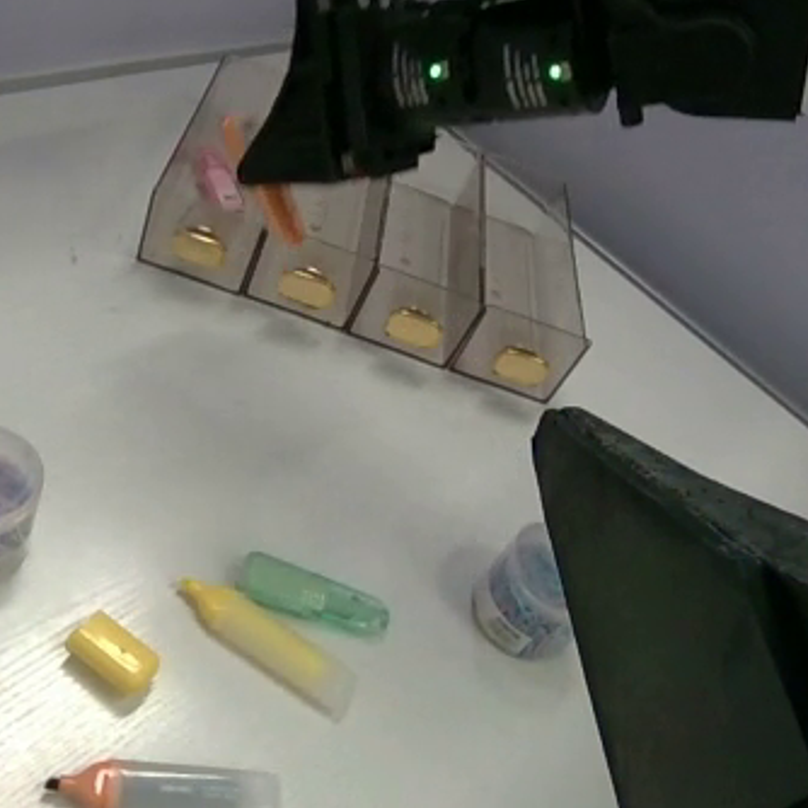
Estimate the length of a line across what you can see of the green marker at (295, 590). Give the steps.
Physical size ≈ 8.5 cm
Edges: (240, 570), (385, 625)
Apparent size = √((385 − 240)² + (625 − 570)²) = 155 px
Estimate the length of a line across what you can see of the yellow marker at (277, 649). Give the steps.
Physical size ≈ 10.3 cm
Edges: (180, 581), (349, 699)
Apparent size = √((349 − 180)² + (699 − 581)²) = 206 px
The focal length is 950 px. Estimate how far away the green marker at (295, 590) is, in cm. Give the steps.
Depth = focal length × physical size ÷ apparent size = 950 × 8.5 ÷ 155 = 52.1 cm
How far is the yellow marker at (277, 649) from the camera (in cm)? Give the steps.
Depth = focal length × physical size ÷ apparent size = 950 × 10.3 ÷ 206 = 47.5 cm
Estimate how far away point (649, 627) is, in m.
0.105
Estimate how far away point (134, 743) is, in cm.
42.6
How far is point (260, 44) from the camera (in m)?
0.980
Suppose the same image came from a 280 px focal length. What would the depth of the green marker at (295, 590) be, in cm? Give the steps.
Depth = focal length × physical size ÷ apparent size = 280 × 8.5 ÷ 155 = 15.4 cm
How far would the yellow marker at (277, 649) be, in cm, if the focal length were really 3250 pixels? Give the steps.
Depth = focal length × physical size ÷ apparent size = 3250 × 10.3 ÷ 206 = 162.5 cm
